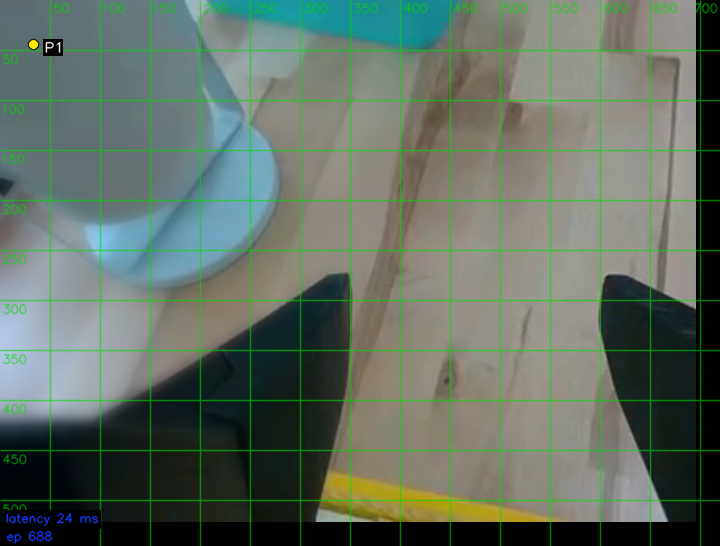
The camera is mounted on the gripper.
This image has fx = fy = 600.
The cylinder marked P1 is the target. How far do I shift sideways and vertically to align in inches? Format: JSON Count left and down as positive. {"left_in": 4.7, "down_in": -1.5}
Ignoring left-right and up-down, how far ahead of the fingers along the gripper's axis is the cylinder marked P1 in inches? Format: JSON {"result_in": 2.9}
